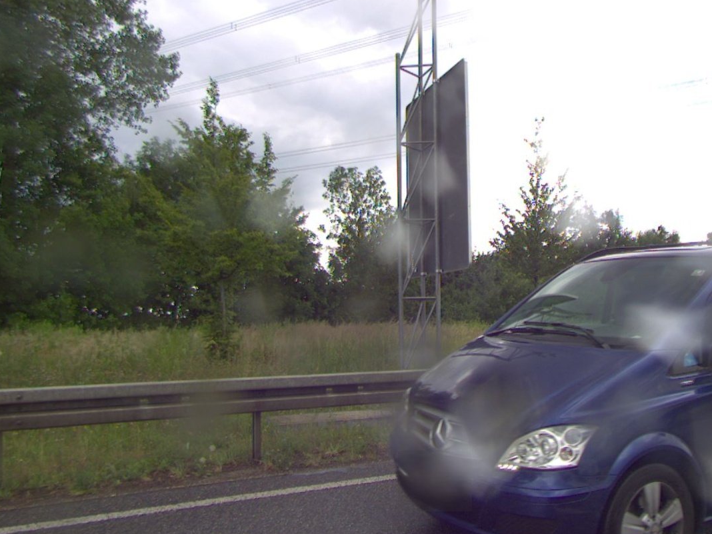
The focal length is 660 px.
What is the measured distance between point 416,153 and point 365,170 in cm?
3190

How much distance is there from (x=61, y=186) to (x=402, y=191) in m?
23.1

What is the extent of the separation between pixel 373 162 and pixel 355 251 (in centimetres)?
622

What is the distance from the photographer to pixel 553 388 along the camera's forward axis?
4.54 metres

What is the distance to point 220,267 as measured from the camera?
15.9 m

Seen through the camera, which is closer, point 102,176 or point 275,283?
point 102,176

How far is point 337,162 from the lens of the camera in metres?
40.3

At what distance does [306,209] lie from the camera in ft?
124

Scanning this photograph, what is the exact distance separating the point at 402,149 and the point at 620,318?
5118mm

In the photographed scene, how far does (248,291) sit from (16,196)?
35.4 ft

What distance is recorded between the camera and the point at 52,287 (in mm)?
29281

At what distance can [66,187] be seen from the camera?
28.8 meters

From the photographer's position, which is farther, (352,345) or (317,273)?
(317,273)

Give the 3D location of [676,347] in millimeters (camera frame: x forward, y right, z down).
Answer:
(4035, 2070, 500)

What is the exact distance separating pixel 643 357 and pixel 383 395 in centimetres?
294

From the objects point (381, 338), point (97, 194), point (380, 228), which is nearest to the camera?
point (381, 338)

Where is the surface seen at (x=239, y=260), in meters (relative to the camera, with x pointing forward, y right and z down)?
(14.68, -2.49, -0.13)

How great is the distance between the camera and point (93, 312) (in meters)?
30.9

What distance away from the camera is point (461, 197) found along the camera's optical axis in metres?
8.14

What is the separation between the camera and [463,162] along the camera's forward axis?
7.84 m

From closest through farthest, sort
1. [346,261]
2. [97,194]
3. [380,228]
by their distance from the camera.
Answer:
[97,194]
[346,261]
[380,228]

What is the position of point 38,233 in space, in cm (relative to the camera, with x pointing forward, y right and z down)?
(2746, -1238, -126)

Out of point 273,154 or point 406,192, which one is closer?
point 406,192
